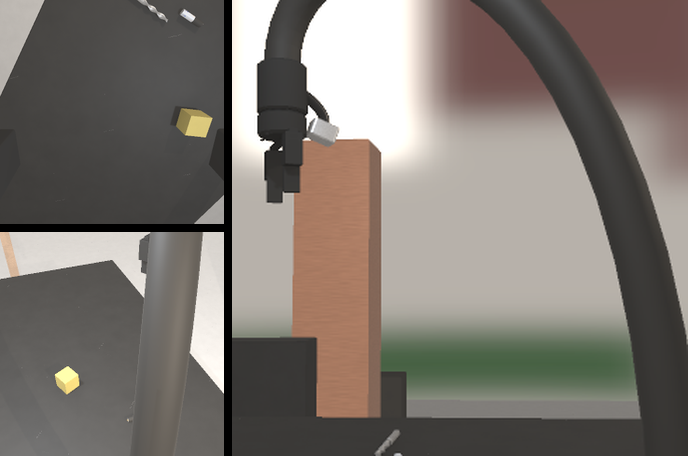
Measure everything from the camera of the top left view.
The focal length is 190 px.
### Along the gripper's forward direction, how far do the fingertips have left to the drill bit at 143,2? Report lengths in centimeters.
around 29.4 cm

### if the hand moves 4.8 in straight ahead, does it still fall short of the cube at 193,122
yes

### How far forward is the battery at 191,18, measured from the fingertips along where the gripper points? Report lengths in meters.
around 0.292 m

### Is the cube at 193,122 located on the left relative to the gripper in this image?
no

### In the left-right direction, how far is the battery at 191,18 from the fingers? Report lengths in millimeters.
right 164 mm

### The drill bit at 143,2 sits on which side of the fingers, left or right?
right

